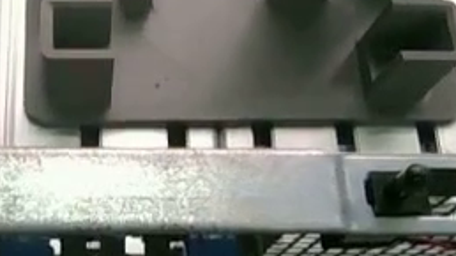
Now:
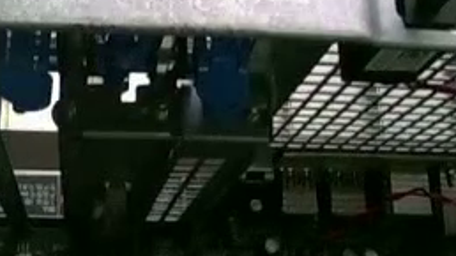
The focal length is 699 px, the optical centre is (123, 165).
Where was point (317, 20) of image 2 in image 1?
[295, 214]
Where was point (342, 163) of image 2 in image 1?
out of view
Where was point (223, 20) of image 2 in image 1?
[209, 219]
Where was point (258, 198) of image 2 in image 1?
out of view
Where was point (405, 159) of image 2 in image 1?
out of view
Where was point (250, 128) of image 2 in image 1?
out of view
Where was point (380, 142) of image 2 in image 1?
out of view
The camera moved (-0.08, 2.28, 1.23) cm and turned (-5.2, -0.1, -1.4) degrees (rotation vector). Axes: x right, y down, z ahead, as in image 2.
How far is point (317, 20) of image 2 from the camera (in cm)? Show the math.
Match in image 1: (295, 214)
Lens distortion: small
With the camera's turn undone = (295, 214) rotated by (5.2, 0.1, 1.4) degrees = (295, 155)
Parallax in y = 155 − 20 = 135 px
Pixels from centre = 155 − 165 = -10 px
Depth = (focal length × move down − pixels from centre × move ahead) ÷ parallax = (699 × 2.28 − (-10) × 1.23) ÷ 135 = (1593.72 − (-12.3)) ÷ 135 = 1606.02 ÷ 135 = 11.9 cm
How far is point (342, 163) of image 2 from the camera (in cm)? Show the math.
Match in image 1: out of view, so can't triangulate
Depth ≈ 24.3 cm
